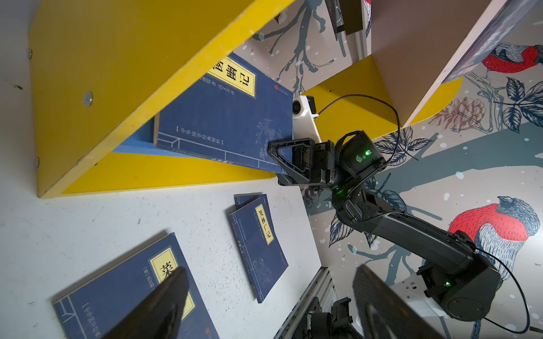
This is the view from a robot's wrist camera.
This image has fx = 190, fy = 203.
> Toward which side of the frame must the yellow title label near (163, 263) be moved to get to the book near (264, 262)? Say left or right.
right
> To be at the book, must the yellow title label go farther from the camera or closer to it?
farther
